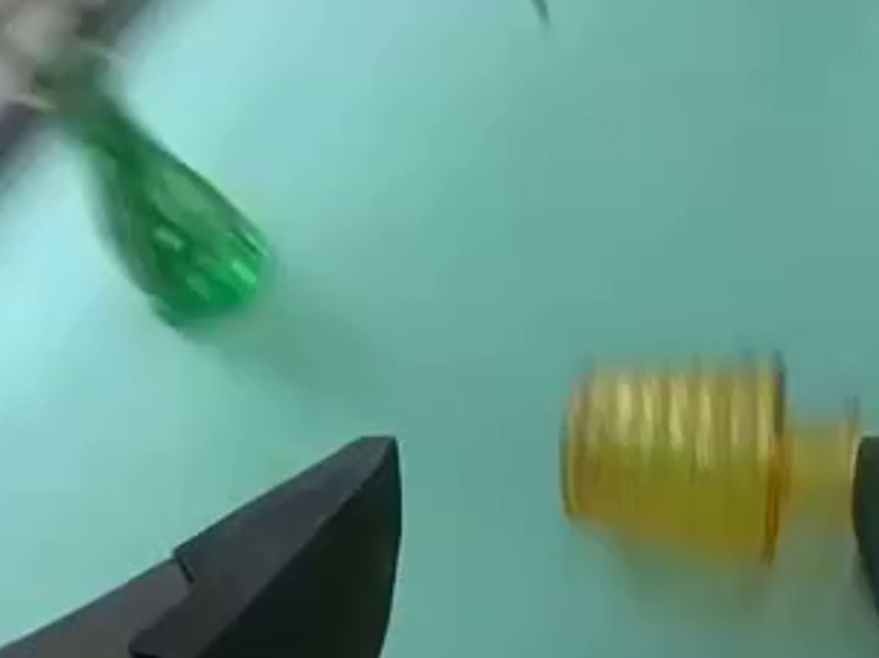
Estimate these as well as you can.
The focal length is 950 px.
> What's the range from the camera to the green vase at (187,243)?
The range from the camera to the green vase at (187,243) is 417 millimetres.
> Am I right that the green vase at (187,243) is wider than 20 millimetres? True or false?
True
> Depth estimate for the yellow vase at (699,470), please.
Measured from the camera, the yellow vase at (699,470) is 291 millimetres away.
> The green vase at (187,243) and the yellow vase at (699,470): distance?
Between the green vase at (187,243) and the yellow vase at (699,470), the distance is 256 millimetres.
